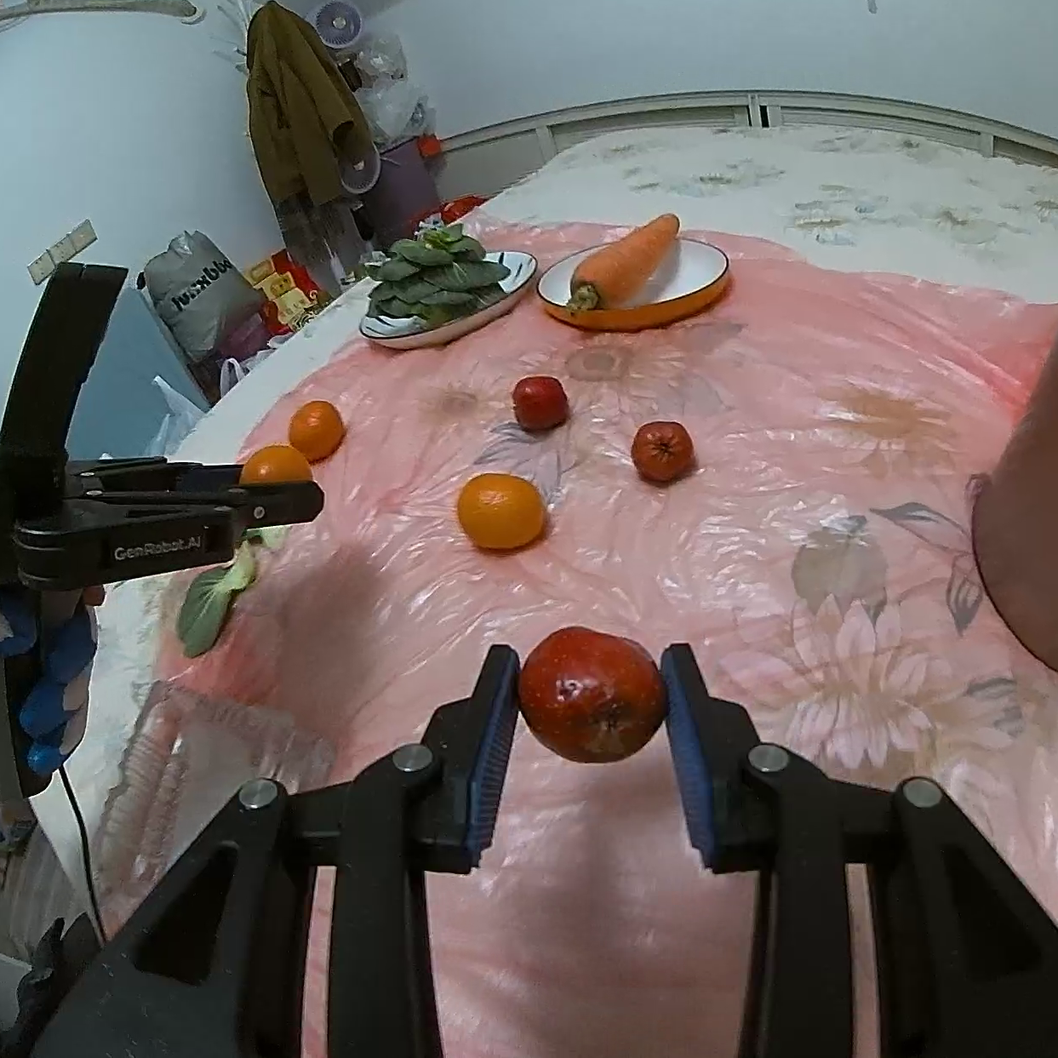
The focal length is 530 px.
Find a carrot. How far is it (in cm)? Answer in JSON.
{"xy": [614, 271], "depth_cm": 38.3}
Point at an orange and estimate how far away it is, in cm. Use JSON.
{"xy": [501, 510], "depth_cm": 25.4}
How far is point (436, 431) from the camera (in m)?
0.341
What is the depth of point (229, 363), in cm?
112.3
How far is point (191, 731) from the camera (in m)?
0.221
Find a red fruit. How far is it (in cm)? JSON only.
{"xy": [591, 690], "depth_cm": 10.0}
